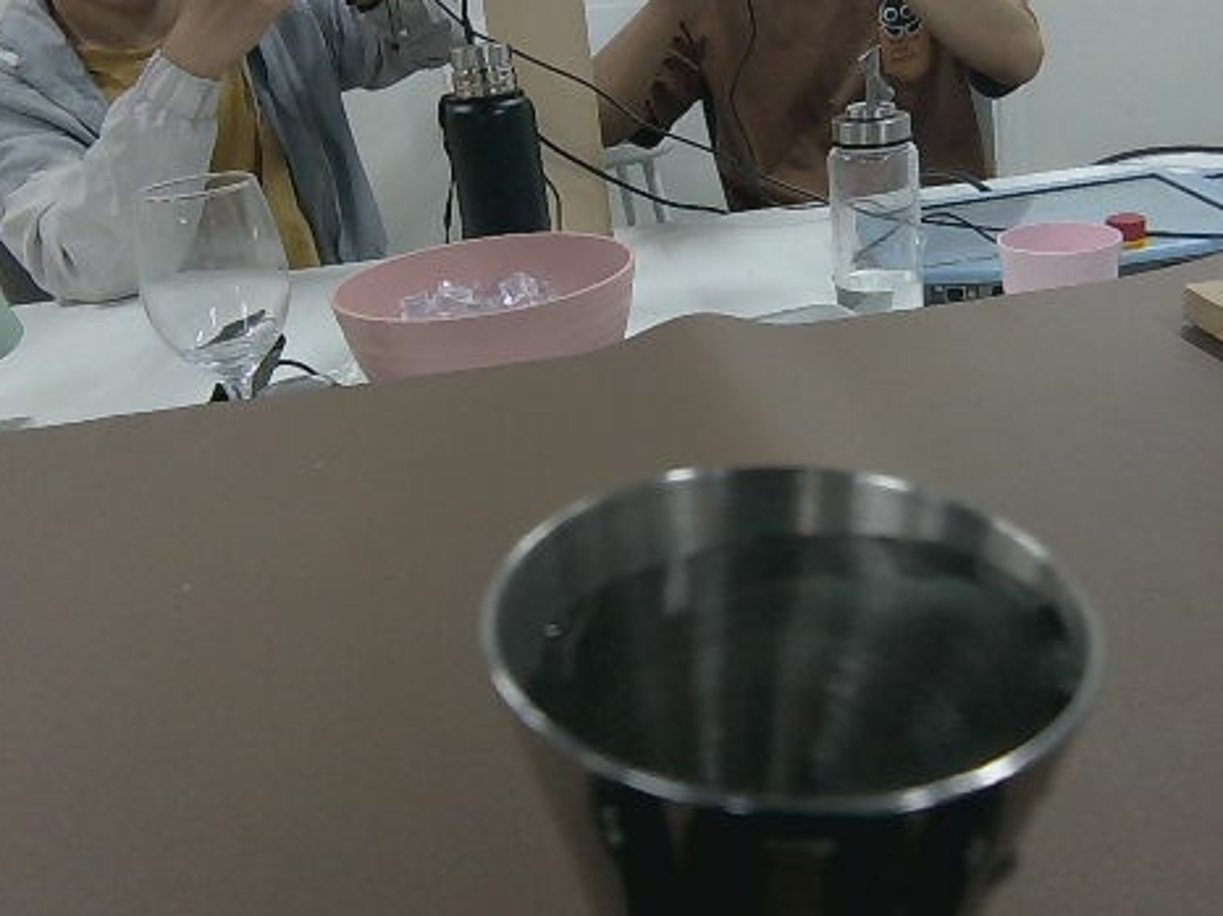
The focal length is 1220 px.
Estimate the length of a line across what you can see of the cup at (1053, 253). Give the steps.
Actual size ≈ 7.1 cm
Opposite edges: (1000, 261), (1119, 244)
Size in pixels = √((1119 − 1000)² + (261 − 244)²) = 120 px
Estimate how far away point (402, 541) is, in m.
0.424
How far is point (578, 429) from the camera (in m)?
0.502
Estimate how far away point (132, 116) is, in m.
1.174
